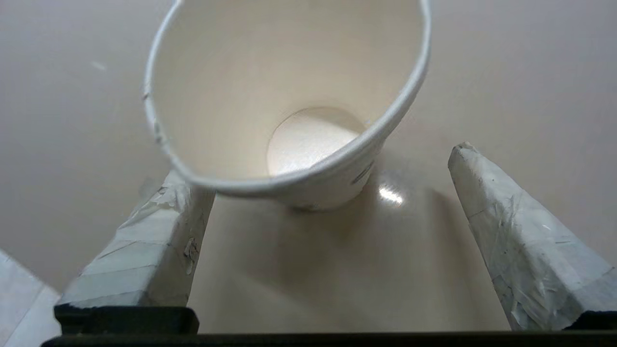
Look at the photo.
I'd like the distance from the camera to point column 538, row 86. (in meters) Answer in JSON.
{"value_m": 0.156}
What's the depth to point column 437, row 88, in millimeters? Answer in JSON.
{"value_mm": 164}
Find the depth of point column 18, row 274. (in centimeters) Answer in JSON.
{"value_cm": 17.0}
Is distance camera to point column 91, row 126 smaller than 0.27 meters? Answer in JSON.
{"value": true}
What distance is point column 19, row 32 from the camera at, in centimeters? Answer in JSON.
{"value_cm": 23.3}
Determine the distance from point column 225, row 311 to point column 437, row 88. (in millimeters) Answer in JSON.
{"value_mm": 154}
